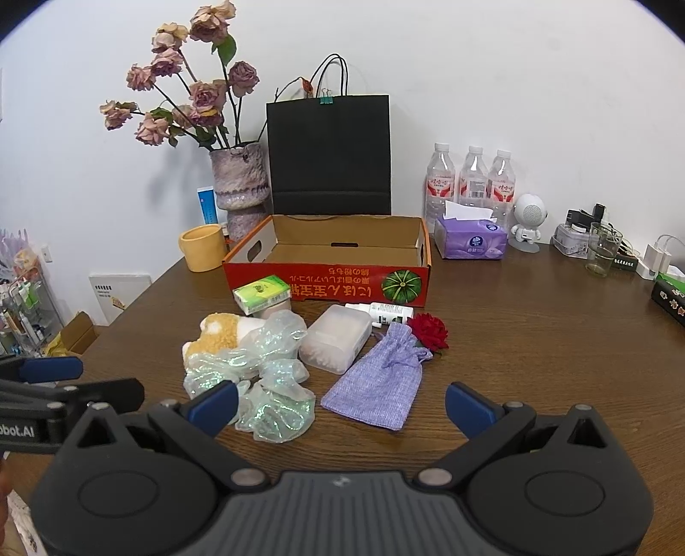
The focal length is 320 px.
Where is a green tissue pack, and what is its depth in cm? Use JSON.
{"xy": [261, 293], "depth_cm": 40.6}
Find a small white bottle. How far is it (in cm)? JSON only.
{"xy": [385, 311], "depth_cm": 43.8}
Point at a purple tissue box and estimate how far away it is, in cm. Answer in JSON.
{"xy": [469, 244], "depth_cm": 59.6}
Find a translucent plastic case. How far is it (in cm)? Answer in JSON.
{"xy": [336, 338], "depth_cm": 36.8}
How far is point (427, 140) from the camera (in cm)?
63.8
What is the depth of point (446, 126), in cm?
61.1
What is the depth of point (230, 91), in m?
0.50
